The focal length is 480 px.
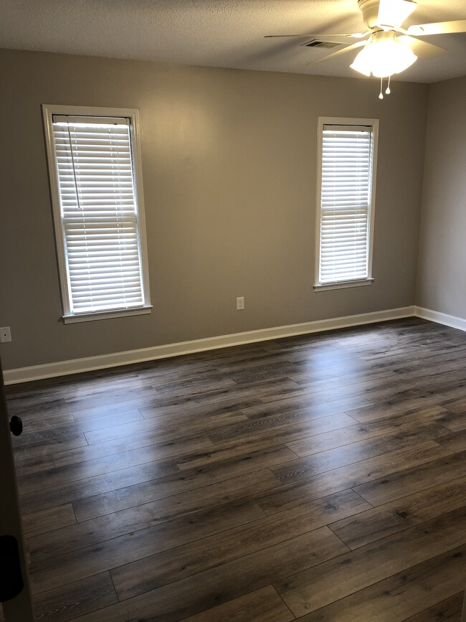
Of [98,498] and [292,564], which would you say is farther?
[98,498]

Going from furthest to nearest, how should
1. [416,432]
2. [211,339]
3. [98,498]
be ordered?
[211,339] > [416,432] > [98,498]

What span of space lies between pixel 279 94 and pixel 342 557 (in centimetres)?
387

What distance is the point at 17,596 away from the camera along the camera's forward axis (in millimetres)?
927

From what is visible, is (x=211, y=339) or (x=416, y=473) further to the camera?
(x=211, y=339)

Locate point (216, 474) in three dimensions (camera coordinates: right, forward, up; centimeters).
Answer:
(-9, 256, -88)

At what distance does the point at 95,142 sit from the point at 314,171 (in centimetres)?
210

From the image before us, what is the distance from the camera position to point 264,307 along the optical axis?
4.78 metres

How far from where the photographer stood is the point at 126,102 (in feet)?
12.6

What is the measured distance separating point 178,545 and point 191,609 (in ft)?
1.09

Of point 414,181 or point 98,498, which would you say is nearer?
point 98,498

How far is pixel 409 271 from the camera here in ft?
18.2

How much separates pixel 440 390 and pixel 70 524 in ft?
8.82

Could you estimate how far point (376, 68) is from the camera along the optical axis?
108 inches

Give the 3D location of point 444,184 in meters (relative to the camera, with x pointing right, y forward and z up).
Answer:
(2.25, 5.08, 1.34)

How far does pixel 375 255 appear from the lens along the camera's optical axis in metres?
5.25

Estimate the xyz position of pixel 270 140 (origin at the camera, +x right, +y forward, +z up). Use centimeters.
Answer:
(35, 446, 159)

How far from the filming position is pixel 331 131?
471 cm

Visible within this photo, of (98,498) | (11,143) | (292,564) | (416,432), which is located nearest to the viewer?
(292,564)

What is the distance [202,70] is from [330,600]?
154 inches

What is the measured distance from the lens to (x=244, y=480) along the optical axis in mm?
2504

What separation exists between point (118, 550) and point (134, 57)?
11.4 feet

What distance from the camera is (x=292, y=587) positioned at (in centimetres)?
183
